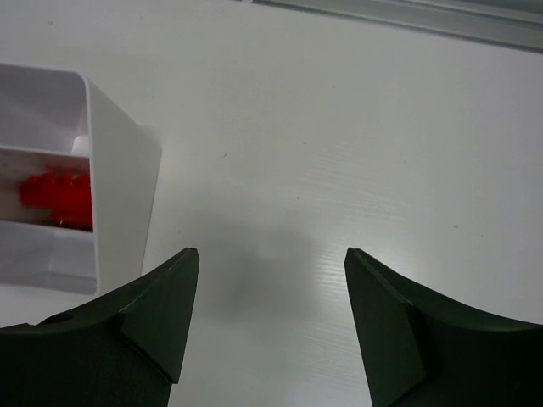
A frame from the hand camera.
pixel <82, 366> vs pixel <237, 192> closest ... Pixel <82, 366>
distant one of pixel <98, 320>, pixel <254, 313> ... Pixel <254, 313>
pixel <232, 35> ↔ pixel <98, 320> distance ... 34.4 cm
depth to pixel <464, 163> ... 32.4 cm
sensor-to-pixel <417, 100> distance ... 33.3 cm
